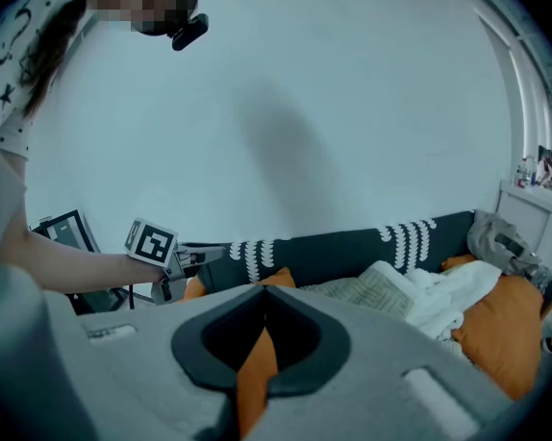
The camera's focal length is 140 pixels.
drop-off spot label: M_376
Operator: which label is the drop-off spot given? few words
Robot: M_376
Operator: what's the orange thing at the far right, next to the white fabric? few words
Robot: an orange cushion
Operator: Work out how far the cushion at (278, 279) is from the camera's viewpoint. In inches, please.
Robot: approximately 18.3 inches
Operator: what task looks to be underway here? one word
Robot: tidying
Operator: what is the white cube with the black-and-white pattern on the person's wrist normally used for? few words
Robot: visual position tracking
